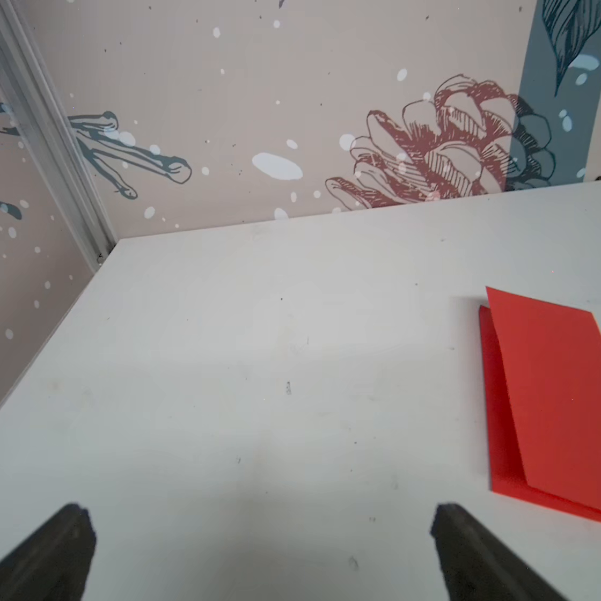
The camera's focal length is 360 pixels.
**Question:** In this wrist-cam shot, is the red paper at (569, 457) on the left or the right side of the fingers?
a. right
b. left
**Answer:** a.

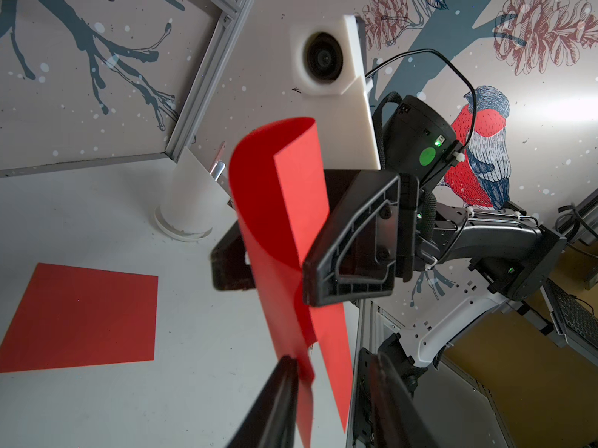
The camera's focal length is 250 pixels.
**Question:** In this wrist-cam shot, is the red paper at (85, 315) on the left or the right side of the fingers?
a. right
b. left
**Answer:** b.

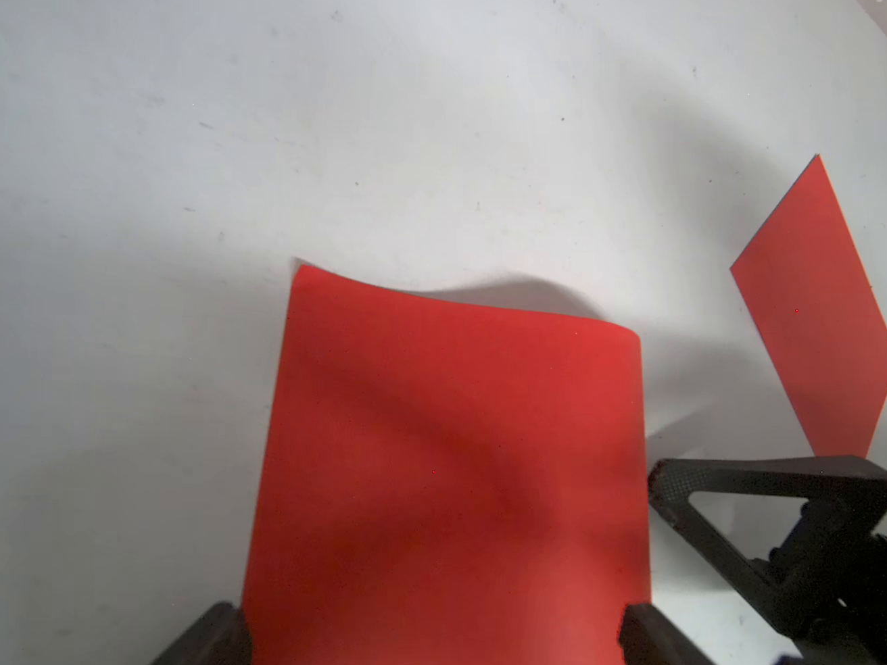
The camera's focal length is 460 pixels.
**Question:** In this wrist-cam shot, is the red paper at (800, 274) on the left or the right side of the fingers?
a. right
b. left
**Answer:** a.

